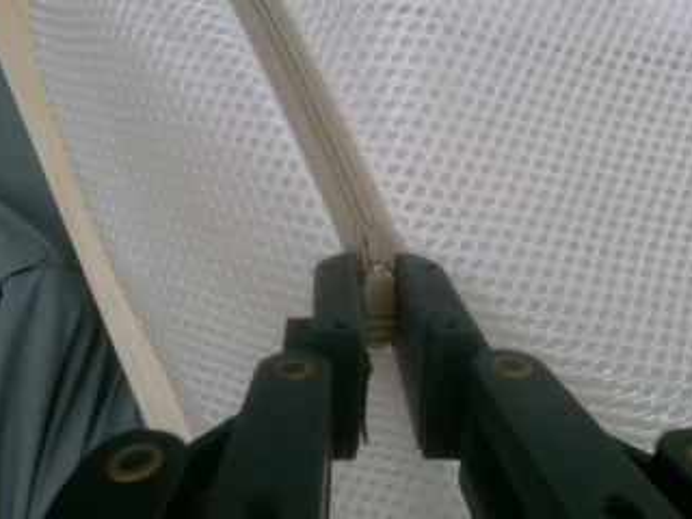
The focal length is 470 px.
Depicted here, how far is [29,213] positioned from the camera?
0.784 feet

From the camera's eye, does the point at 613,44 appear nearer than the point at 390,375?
No

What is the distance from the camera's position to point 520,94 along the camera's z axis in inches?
5.19

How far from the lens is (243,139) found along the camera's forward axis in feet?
0.36

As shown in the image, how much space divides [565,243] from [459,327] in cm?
5.2

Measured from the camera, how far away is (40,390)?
205 mm

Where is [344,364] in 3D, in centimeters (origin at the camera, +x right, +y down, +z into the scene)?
(0.0, 1.7, 7.4)

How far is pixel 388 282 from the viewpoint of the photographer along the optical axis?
0.315ft

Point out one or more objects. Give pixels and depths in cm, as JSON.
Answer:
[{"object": "zipper track", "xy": [305, 98], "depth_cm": 11.3}]

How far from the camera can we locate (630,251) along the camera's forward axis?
11.5cm

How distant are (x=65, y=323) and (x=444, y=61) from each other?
0.20m

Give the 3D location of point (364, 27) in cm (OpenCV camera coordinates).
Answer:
(0.5, -6.2, 12.5)

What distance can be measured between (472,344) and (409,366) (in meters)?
0.01

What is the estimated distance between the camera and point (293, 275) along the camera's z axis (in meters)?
0.10

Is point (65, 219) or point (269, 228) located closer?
point (269, 228)

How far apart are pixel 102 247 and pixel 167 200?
47mm

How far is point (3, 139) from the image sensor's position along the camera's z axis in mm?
247

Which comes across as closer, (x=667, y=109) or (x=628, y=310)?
(x=628, y=310)
